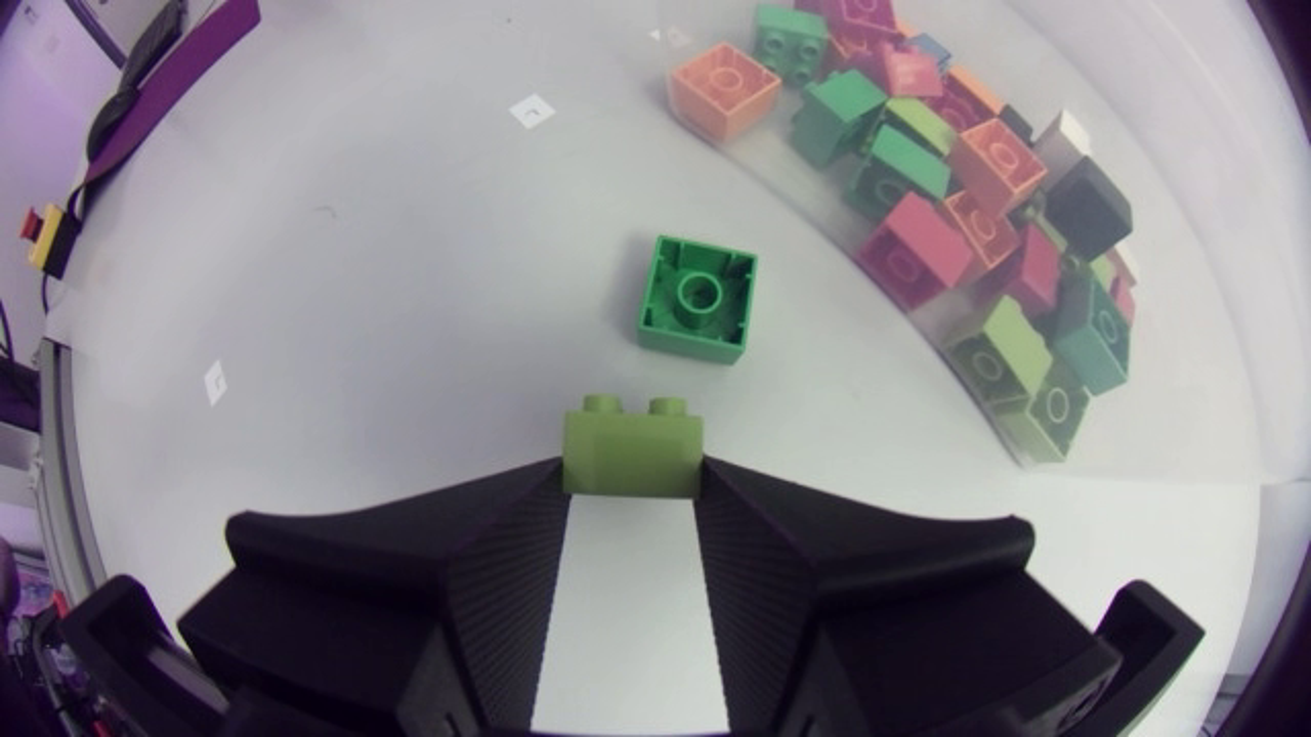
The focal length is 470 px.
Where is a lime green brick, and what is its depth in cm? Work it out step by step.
Position in the image: (636, 453)
Edges: (563, 444), (700, 449)
Apparent span = sqrt((700 - 563)^2 + (449 - 444)^2) = 137 px
Real span: about 3.1 cm
Depth = focal length * real span / apparent span = 470 * 3.1 / 137 = 10.6 cm
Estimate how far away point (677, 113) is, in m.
0.177
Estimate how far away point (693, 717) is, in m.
0.119
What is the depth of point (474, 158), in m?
0.179
